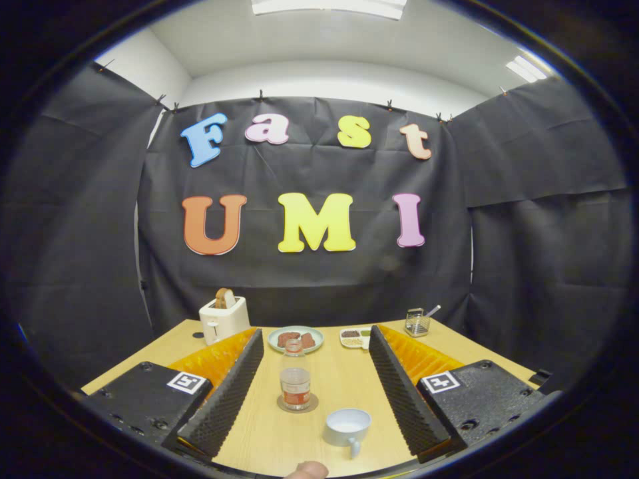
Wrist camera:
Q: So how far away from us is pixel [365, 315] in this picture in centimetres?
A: 97.4 cm.
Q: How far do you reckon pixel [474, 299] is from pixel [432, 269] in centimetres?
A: 38.0 cm.
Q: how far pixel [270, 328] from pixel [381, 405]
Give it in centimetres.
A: 58.6 cm.
